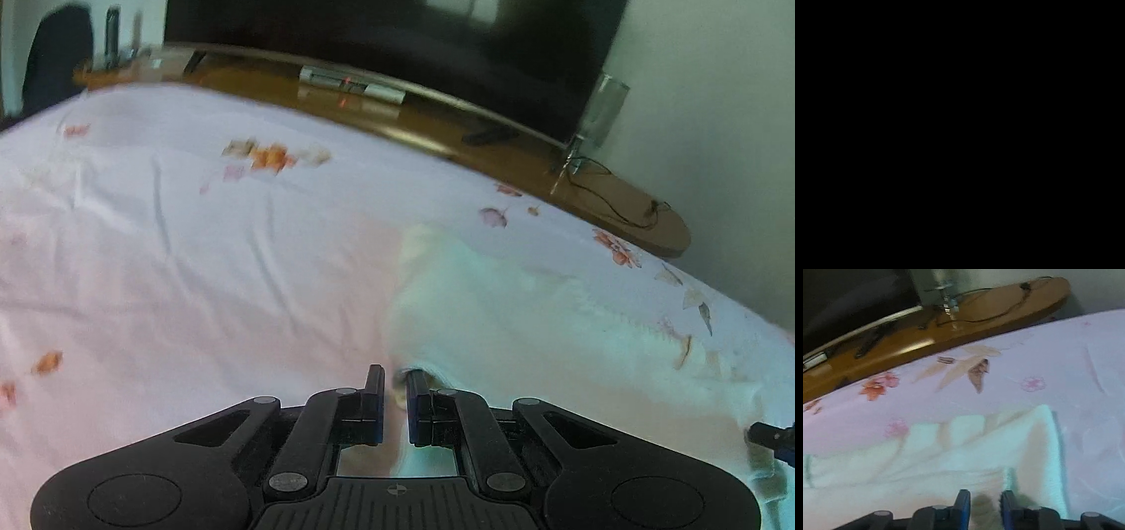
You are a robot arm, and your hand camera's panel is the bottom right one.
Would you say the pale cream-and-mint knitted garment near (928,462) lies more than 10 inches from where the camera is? No.
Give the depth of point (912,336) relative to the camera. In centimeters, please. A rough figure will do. About 74 centimeters.
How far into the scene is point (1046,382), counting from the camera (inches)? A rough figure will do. About 11 inches.
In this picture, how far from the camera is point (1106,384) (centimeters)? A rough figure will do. About 24 centimeters.
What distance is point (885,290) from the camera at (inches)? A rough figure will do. About 29 inches.
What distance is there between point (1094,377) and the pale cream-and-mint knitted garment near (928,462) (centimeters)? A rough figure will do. About 19 centimeters.
